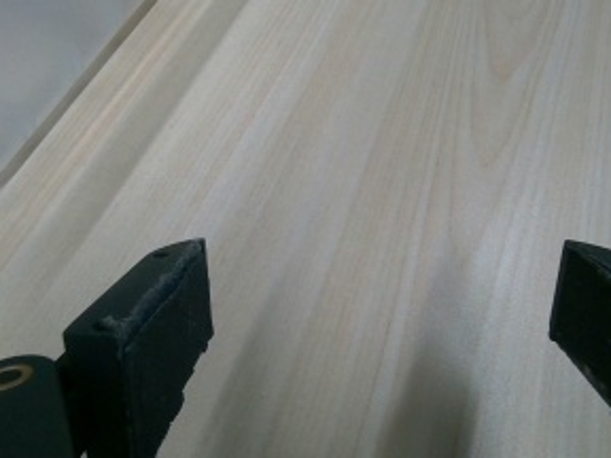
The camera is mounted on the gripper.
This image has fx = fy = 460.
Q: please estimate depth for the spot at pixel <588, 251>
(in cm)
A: approximately 8.3 cm
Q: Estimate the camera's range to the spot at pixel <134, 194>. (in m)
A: approximately 0.144 m
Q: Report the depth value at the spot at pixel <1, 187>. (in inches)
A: approximately 5.6 in
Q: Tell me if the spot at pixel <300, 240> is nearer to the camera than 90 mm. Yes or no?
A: no
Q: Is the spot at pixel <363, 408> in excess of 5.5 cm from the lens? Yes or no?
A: yes
